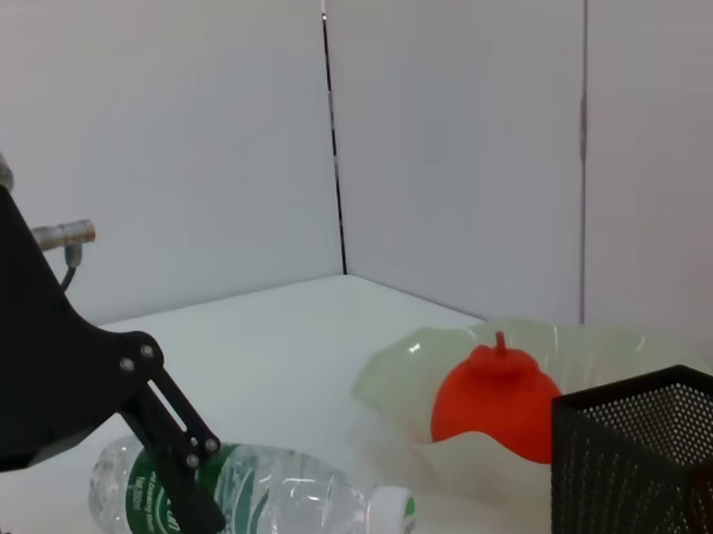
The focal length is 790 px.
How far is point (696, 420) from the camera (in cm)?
34.9
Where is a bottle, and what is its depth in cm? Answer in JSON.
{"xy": [250, 503], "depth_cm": 40.4}
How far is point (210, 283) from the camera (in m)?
0.951
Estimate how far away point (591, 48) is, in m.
0.590
